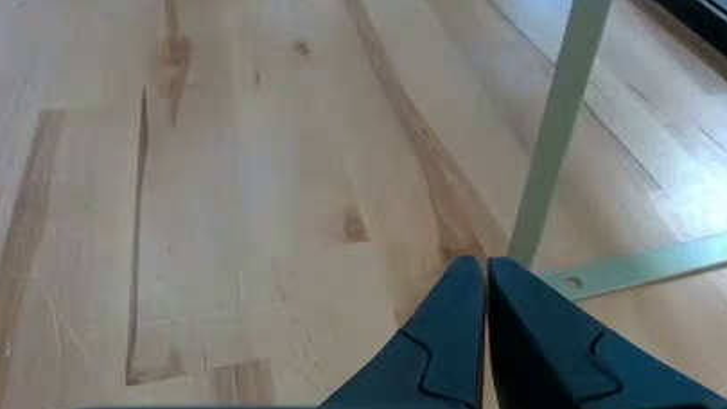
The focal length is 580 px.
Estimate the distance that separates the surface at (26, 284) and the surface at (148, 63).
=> 5.9 inches
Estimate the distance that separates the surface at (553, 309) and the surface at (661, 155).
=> 9.6 inches
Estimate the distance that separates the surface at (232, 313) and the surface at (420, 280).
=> 2.7 inches
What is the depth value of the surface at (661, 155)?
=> 11.2 inches
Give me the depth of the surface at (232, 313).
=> 8.4 inches
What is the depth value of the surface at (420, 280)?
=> 8.8 inches
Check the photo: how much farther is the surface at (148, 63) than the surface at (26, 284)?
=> 4.2 inches
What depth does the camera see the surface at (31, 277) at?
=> 8.8 inches
